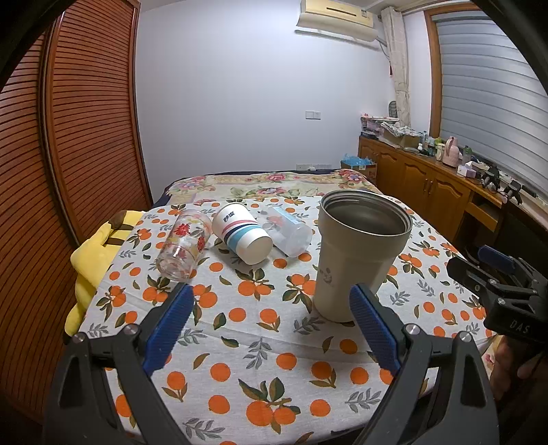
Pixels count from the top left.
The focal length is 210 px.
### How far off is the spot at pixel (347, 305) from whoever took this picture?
197 mm

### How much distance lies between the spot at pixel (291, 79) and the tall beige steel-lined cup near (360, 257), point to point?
2258 mm

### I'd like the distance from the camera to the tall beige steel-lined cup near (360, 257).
156 mm

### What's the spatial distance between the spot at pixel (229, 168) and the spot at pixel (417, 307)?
2233 mm

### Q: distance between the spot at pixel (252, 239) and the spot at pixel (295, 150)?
2137 mm

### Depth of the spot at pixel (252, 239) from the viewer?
282 mm

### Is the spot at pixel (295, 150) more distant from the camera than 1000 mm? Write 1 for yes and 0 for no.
1

